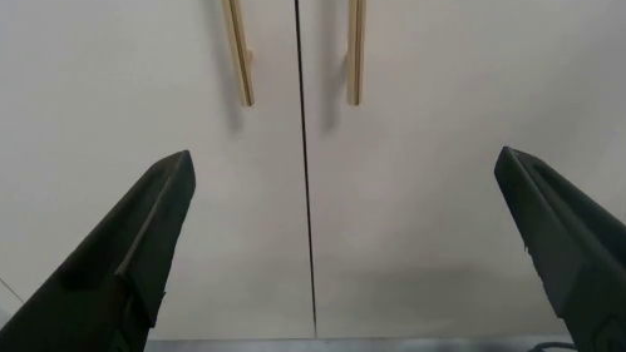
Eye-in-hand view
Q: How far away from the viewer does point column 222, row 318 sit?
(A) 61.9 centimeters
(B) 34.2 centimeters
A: (A)
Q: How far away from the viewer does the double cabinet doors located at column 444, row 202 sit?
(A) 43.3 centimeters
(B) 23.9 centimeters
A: (A)
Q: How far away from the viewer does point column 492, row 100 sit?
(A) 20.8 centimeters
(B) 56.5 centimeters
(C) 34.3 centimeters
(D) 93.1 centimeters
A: (C)
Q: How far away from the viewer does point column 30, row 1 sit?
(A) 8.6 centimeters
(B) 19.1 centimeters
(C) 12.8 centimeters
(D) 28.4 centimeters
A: (D)
